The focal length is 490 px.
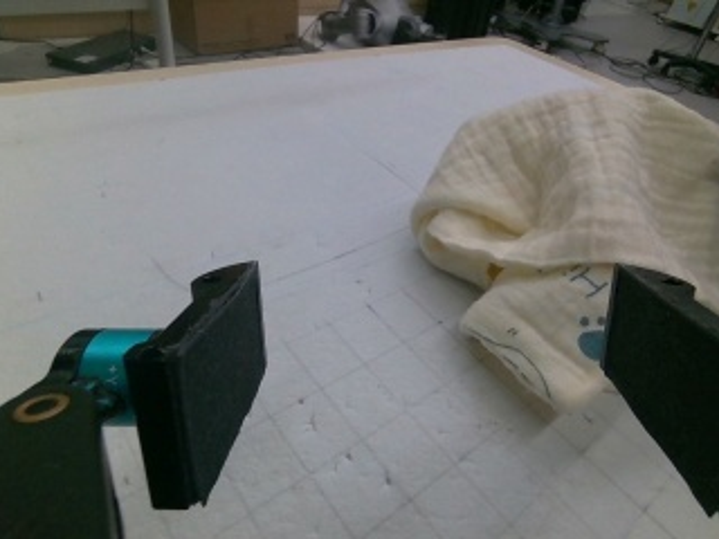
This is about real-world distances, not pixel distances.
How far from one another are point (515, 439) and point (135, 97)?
318mm

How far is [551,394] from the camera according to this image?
156 mm

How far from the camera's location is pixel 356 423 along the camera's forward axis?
16.5 centimetres

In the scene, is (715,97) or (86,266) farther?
(715,97)

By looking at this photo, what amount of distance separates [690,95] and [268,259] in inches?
130.89

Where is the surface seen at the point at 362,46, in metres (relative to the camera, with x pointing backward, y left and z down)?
(-2.404, -0.020, -1.104)

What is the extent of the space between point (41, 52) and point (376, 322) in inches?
94.52

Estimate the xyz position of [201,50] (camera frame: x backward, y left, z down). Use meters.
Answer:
(-2.211, 0.703, -0.979)

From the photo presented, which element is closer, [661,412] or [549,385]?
[661,412]

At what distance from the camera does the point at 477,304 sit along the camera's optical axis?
0.185 meters

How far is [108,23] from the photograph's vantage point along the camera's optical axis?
2105 mm

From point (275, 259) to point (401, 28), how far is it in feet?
7.914

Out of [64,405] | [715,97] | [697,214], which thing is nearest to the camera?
[64,405]

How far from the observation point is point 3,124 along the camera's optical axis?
0.288 meters

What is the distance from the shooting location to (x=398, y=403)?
172 millimetres

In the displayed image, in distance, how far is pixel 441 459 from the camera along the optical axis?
0.516ft

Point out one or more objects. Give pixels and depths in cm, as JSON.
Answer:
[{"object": "cloth", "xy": [594, 203], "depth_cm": 18.2}]

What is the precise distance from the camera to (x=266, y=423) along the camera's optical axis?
0.529 ft
